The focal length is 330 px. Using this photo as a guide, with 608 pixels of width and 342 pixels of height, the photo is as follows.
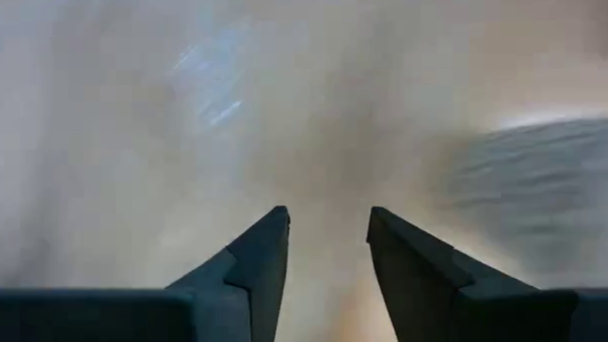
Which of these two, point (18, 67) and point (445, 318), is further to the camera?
point (18, 67)

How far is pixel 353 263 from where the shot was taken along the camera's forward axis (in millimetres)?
221

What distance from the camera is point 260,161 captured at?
7.88 inches

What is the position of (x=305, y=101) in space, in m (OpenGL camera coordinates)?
(0.001, 0.043, -0.205)

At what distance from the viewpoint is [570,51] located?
0.840ft

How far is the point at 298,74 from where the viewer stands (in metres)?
0.202

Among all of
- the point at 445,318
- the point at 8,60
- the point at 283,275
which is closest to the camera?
the point at 445,318

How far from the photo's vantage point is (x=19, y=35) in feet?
0.539

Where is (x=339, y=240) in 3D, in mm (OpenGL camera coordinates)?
(23, -46, -217)

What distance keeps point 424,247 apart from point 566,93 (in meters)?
0.273

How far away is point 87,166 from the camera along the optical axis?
0.176m

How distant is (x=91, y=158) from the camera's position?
0.176 metres

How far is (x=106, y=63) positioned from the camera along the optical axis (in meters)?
0.175

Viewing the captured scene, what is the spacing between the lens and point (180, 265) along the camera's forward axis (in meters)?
0.192

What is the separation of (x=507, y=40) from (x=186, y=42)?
0.751 feet

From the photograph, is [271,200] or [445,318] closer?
[445,318]

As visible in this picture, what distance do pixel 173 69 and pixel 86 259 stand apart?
0.116 m

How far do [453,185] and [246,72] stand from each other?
166mm

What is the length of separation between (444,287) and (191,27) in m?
0.185

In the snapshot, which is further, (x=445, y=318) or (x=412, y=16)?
(x=412, y=16)

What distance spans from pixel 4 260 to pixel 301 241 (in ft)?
0.523

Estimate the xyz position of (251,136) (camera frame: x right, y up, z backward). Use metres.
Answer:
(-0.032, 0.021, -0.198)

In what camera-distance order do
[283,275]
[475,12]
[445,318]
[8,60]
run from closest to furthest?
1. [445,318]
2. [283,275]
3. [8,60]
4. [475,12]
